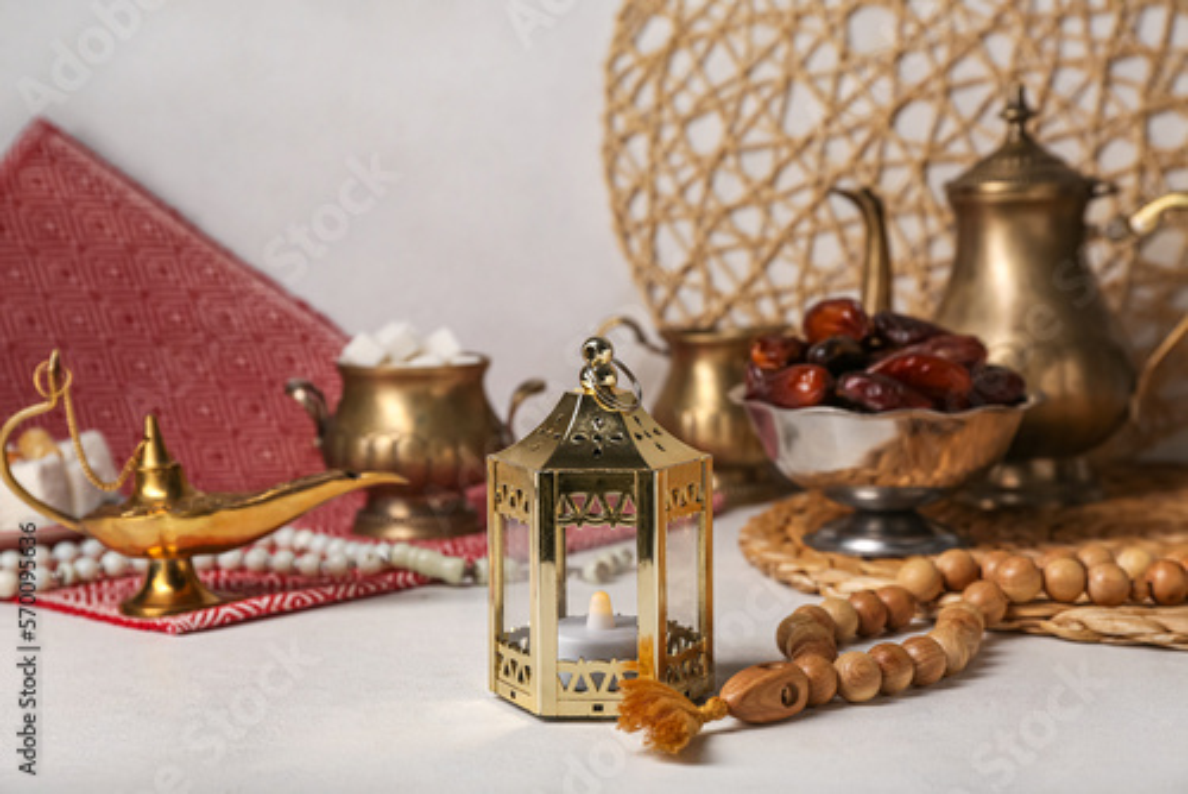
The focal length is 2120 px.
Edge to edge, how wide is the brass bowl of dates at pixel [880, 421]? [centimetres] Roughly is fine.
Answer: It measures about 13cm.
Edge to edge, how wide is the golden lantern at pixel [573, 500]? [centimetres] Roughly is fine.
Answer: It measures about 9cm.
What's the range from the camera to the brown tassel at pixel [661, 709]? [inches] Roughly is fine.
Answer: Looks like 33in.
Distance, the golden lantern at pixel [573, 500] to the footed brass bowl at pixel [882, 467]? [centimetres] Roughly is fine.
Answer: The distance is about 25cm.
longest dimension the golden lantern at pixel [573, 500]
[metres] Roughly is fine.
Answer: It measures roughly 0.15m.
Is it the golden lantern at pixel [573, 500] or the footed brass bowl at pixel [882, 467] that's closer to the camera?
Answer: the golden lantern
